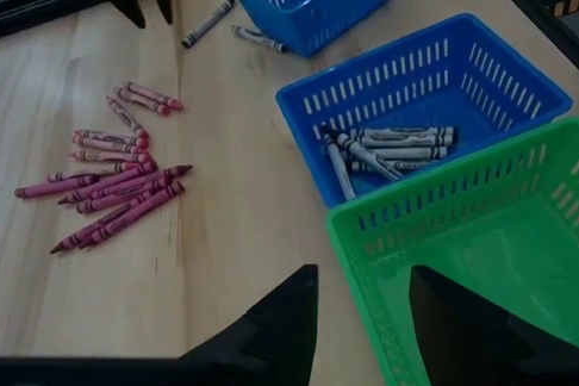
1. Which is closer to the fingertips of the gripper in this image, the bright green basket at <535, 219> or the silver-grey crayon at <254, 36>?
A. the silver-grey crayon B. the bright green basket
B
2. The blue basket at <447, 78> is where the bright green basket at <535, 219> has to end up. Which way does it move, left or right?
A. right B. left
B
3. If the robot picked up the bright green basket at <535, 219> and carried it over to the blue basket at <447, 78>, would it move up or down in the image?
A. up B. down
A
